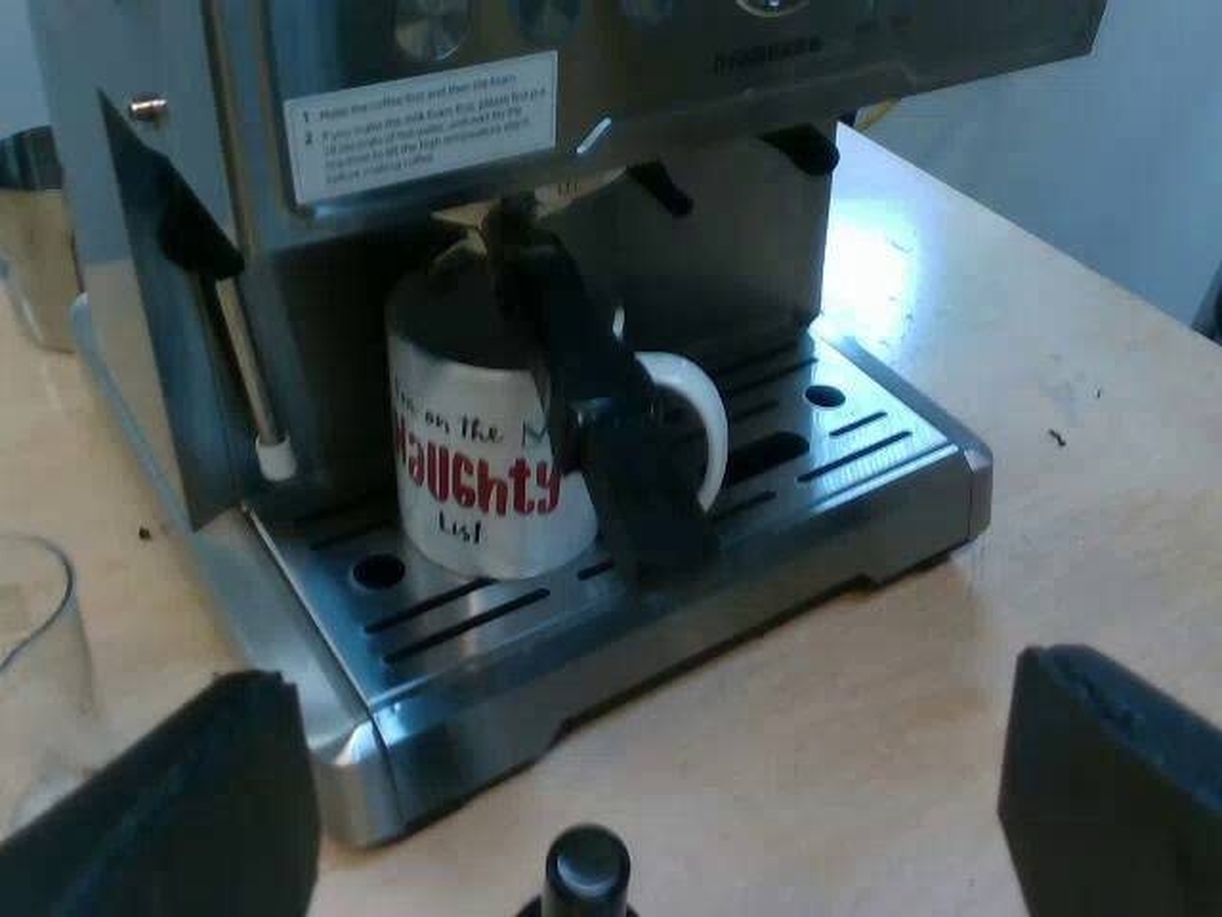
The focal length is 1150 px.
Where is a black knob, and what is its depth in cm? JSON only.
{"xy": [587, 872], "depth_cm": 32.9}
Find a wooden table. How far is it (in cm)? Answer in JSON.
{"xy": [898, 629], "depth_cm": 50.1}
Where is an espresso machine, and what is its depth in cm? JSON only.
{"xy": [419, 115], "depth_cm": 26.6}
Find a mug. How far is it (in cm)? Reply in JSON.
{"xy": [478, 459], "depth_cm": 38.6}
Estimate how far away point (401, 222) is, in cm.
28.2
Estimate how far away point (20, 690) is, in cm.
32.5
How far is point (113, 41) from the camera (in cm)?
31.0
